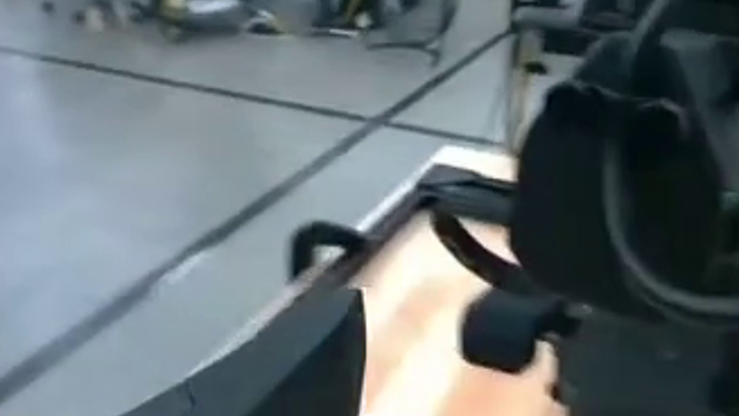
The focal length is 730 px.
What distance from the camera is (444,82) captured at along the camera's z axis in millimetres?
4018

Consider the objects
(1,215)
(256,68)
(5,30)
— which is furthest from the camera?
(5,30)

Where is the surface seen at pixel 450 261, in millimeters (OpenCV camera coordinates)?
(83, 53, 732)

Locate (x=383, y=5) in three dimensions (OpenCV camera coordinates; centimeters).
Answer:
(9.6, -122.1, 444.7)

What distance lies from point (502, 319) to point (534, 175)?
130mm

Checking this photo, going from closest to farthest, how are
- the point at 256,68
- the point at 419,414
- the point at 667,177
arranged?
1. the point at 667,177
2. the point at 419,414
3. the point at 256,68

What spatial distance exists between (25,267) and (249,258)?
652 mm

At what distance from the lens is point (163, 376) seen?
6.386ft

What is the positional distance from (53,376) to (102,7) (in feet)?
11.637

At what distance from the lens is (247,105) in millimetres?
3696

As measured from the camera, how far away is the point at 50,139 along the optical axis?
10.961 feet

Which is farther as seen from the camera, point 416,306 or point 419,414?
point 416,306

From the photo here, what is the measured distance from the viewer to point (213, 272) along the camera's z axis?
237.7 centimetres

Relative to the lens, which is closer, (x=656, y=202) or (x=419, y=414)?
(x=656, y=202)

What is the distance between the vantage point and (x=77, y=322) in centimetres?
215.9

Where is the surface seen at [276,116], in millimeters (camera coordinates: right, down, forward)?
(-417, -432, 3568)

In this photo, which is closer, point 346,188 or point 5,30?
point 346,188

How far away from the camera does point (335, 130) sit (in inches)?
134.58

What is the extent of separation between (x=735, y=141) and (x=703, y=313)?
48 mm

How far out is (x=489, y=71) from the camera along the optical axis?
163.81 inches

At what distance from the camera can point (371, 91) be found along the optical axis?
390.6cm

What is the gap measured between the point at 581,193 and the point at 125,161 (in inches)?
122.32
